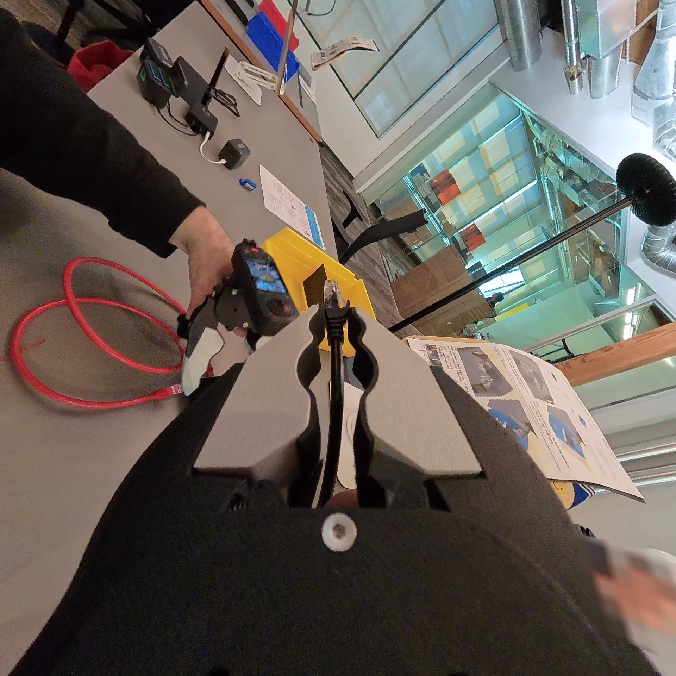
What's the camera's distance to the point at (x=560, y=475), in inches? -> 17.3 inches.
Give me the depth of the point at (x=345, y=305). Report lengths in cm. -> 15.1 centimetres.
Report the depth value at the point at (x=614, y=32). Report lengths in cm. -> 246.1 centimetres.
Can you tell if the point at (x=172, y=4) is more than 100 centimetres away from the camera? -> Yep.
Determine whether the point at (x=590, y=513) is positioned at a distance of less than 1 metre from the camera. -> Nope.
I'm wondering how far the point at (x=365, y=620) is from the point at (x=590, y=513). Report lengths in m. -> 4.700 metres.
